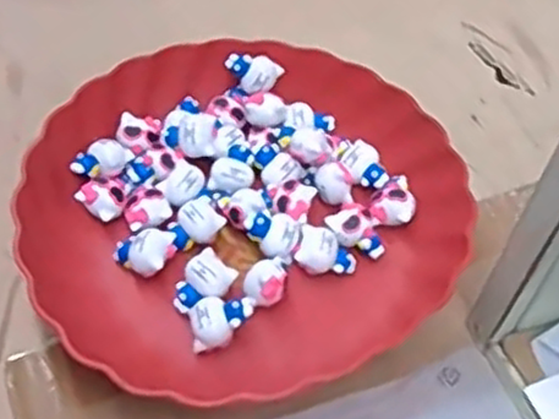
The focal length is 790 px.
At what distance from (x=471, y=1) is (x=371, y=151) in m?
0.201

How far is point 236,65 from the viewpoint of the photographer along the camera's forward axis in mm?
503

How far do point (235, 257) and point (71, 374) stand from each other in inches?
4.30

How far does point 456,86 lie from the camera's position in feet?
1.821

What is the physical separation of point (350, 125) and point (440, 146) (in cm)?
6.7

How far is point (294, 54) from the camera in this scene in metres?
0.510

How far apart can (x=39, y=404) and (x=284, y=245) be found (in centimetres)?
14.9

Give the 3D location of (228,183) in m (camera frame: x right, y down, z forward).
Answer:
(-0.031, -0.017, 0.474)

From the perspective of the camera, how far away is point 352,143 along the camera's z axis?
1.649ft

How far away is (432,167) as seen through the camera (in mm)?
471

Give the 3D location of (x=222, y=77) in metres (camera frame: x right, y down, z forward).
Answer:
(-0.038, -0.087, 0.513)

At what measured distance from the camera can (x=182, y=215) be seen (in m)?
0.455

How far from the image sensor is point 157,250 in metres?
0.431

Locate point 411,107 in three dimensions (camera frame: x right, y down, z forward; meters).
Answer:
(0.082, -0.064, 0.483)

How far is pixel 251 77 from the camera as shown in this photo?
19.86 inches

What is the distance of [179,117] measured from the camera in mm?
496
